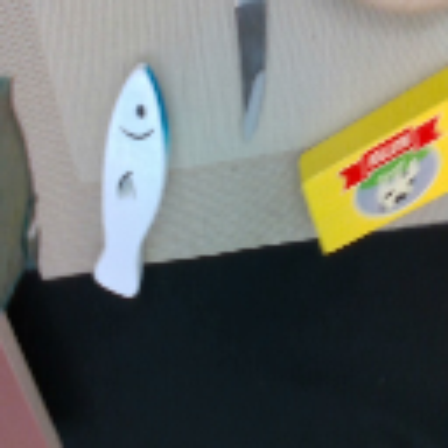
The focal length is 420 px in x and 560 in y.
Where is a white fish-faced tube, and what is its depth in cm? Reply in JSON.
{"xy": [134, 155], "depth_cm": 21.6}
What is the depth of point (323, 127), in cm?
22.4
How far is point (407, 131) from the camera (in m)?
0.21
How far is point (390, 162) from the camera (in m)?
0.21
